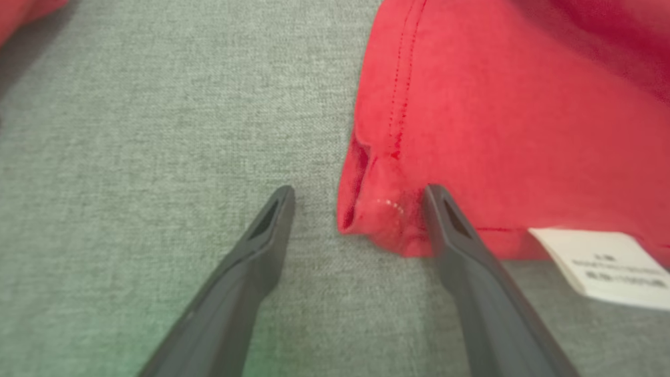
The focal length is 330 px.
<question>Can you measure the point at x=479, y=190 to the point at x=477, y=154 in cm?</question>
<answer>1.4</answer>
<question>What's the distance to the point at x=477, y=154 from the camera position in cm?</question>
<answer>10.7</answer>
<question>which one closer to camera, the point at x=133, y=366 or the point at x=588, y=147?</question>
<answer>point at x=133, y=366</answer>
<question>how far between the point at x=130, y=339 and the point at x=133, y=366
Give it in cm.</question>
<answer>0.7</answer>
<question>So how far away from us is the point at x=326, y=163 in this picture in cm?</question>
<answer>10.7</answer>
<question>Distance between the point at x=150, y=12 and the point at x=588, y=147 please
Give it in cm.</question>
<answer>18.4</answer>
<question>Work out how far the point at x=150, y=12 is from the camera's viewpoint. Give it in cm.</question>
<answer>13.9</answer>
